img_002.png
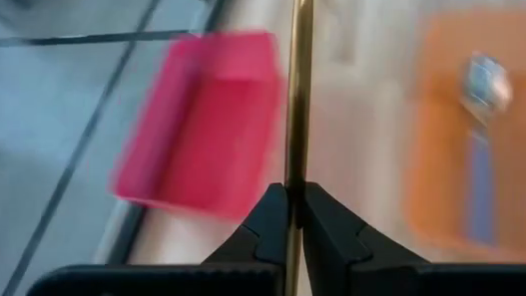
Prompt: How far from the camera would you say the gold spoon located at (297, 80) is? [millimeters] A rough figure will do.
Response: The depth is 90mm.

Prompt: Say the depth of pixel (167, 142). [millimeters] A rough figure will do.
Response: Roughly 352mm.

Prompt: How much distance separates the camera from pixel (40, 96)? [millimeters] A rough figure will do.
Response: Its depth is about 2108mm.

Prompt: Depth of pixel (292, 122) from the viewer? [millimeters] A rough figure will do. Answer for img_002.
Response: Roughly 92mm from the viewpoint.

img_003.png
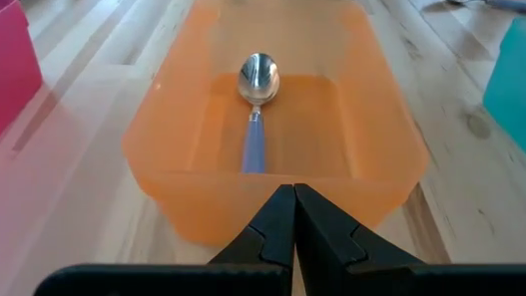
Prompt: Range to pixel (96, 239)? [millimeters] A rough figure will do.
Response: Depth: 177mm.

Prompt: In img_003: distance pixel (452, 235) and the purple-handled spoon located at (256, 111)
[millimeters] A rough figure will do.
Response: Just about 149mm.

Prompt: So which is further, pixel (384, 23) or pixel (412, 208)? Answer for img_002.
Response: I'd go with pixel (384, 23).

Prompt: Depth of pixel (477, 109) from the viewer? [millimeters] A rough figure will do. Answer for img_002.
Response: Somewhere near 273mm.

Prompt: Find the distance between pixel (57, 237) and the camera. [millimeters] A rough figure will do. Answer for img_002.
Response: 1545mm.

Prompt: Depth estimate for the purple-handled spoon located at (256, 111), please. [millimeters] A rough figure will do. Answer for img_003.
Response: It's about 242mm away.

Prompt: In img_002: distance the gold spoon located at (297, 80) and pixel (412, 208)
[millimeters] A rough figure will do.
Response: I get 216mm.

